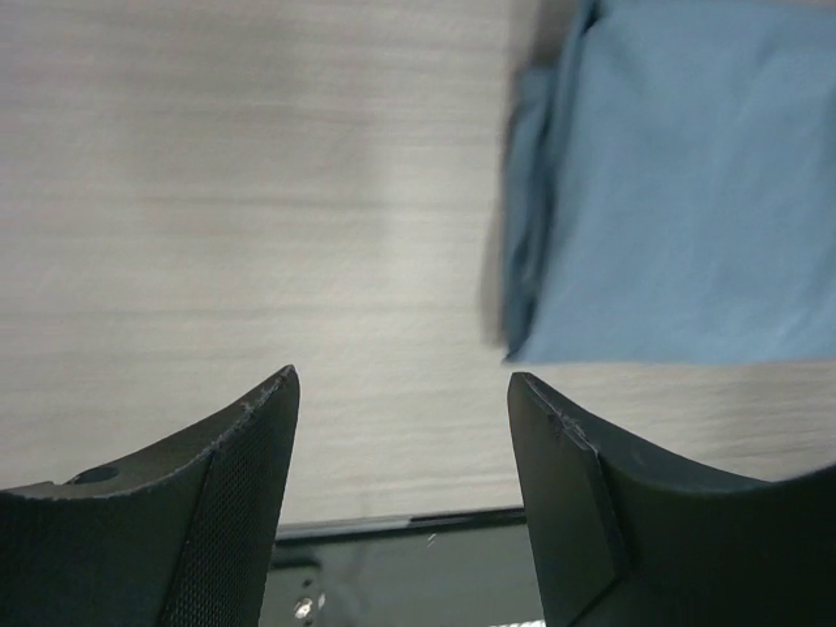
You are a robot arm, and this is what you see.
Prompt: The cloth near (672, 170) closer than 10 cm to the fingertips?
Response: no

